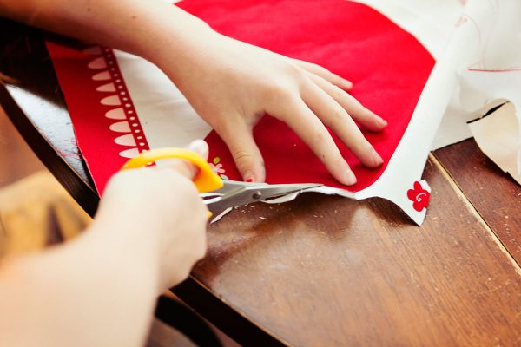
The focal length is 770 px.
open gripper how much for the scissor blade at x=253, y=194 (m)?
0.013 m.

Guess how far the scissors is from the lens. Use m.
0.541 m.

